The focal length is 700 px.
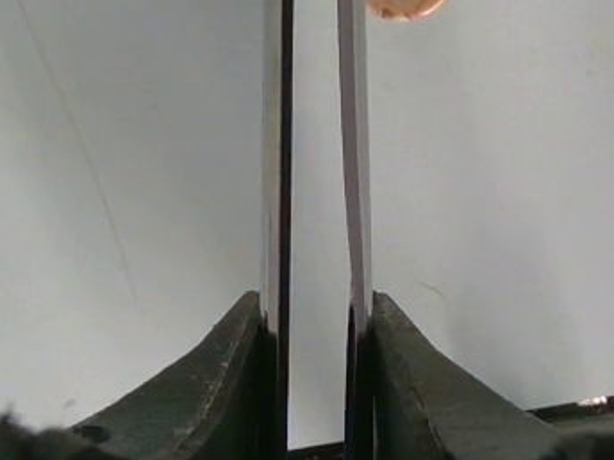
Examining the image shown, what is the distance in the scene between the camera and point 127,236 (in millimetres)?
348

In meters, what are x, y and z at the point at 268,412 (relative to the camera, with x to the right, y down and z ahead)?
(-0.007, 0.032, 0.121)

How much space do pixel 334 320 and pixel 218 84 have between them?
0.129 metres

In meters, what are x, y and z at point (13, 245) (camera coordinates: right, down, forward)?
(-0.149, 0.008, 0.357)

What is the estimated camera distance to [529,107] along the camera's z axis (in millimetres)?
306

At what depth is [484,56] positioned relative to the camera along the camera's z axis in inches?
11.81

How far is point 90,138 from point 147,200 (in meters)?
0.040

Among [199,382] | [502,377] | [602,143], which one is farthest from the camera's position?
[502,377]

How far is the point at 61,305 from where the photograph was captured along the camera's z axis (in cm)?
36.6

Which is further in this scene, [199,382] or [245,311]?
[245,311]

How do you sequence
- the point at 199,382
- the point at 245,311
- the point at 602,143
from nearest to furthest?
the point at 199,382 < the point at 245,311 < the point at 602,143

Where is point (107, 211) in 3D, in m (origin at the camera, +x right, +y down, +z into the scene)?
(-0.098, -0.009, 0.345)

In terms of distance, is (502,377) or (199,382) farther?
(502,377)

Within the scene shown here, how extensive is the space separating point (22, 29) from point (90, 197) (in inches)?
3.25

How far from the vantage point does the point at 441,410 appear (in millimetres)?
83

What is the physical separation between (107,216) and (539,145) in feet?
0.682

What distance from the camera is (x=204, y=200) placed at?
0.338 meters

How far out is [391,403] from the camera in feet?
0.300

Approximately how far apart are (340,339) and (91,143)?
15.5 cm

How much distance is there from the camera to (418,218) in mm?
329

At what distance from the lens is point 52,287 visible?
14.28 inches

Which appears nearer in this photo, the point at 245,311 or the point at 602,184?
the point at 245,311

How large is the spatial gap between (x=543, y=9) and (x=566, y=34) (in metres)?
0.015
